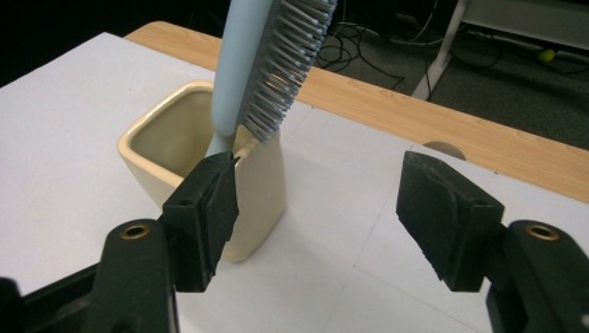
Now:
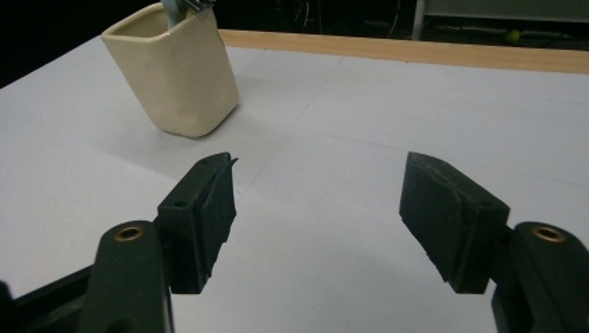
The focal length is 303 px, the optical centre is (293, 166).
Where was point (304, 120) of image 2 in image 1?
[371, 254]
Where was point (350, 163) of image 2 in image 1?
out of view
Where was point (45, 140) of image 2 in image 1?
[31, 212]
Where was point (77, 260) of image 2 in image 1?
out of view
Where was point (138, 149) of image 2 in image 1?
hidden
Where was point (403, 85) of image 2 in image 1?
hidden
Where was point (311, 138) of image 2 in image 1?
[382, 292]
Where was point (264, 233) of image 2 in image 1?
out of view
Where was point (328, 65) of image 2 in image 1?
[395, 155]
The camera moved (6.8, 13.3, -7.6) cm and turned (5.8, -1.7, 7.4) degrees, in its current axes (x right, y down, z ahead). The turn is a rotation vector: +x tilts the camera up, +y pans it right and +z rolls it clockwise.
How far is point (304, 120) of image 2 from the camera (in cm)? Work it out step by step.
In image 1: (371, 254)
Lens distortion: small
Without the rotation = (371, 254) rotated by (-5.8, 1.7, -7.4) degrees = (397, 277)
Parallax in y = 277 - 120 = 157 px
Pixels from centre = 277 - 166 = 111 px
Depth = (focal length * move down - pixels from centre * move ahead) / parallax = (303 * 13.3 - 111 * (-7.6)) / 157 = (4029.9 - (-843.6)) / 157 = 4873.5 / 157 = 31.0 cm
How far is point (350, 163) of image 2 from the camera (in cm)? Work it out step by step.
In image 1: out of view, so can't triangulate
Depth: about 25.8 cm
